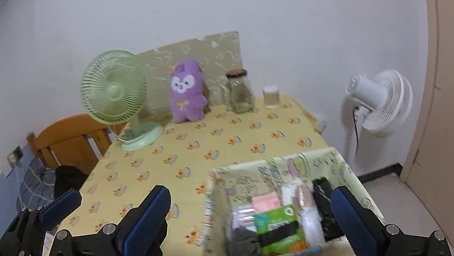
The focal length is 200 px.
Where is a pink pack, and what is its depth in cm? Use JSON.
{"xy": [266, 202], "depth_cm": 27.9}
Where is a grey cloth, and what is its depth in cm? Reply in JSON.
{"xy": [242, 242], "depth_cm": 20.5}
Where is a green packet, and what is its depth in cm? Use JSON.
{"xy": [277, 224], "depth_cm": 21.6}
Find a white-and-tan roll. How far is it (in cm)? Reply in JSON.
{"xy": [307, 210], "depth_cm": 21.9}
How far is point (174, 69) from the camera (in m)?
0.655
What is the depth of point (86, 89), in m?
0.383
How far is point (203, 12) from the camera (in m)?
0.597
